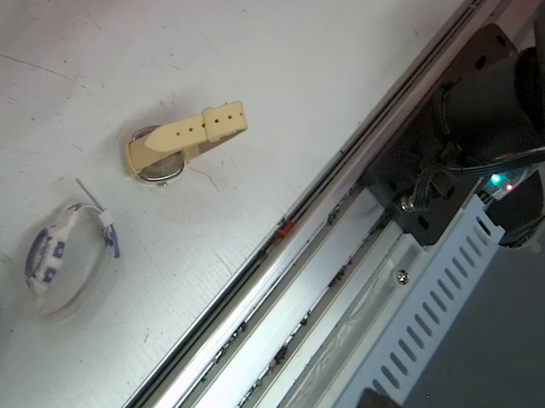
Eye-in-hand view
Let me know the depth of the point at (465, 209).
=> 36.2 cm
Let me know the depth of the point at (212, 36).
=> 27.6 cm
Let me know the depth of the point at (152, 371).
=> 22.6 cm
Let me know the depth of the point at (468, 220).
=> 36.1 cm
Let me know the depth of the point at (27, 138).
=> 20.5 cm
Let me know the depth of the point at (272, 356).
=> 26.6 cm
